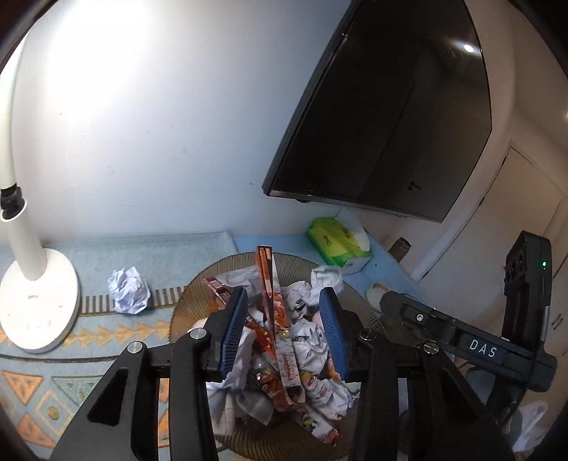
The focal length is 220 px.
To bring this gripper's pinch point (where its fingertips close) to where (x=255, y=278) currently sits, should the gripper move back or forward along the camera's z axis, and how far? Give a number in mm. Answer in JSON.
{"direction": "forward", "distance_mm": 101}

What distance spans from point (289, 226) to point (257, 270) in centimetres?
25.3

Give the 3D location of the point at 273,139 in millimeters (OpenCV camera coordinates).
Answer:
(-12, -150, 312)

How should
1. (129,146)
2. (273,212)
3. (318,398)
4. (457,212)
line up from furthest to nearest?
(457,212) → (273,212) → (129,146) → (318,398)

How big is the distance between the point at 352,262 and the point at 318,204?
0.488 feet

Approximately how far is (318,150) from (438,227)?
78.45 inches

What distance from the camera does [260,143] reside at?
30.6cm

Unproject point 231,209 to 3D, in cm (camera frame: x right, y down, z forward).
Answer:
(-8.6, -4.6, 36.7)

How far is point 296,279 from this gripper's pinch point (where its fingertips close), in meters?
0.18

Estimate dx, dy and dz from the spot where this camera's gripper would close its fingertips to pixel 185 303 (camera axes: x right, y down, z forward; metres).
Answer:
(-0.097, 0.032, 0.067)

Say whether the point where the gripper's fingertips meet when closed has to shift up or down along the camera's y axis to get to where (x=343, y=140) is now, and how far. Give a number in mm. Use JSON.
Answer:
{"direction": "up", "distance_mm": 148}

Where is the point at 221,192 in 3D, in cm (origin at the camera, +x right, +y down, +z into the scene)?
(-9.5, -7.1, 33.3)

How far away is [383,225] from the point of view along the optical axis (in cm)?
71.0

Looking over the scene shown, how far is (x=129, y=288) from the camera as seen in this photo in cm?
20.2

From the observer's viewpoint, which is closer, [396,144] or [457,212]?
[396,144]

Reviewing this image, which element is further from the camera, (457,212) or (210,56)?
(457,212)

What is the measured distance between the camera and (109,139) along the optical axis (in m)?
0.19

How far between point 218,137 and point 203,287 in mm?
197

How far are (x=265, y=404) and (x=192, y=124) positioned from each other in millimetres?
319

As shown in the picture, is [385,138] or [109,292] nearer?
[109,292]

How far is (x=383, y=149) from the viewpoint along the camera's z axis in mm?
273

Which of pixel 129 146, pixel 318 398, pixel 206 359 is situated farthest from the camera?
pixel 129 146

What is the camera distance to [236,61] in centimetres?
20.0

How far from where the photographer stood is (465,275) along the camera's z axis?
1.73 meters

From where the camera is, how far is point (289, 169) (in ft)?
0.76

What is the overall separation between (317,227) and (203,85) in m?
0.38

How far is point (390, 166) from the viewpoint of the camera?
0.31 metres
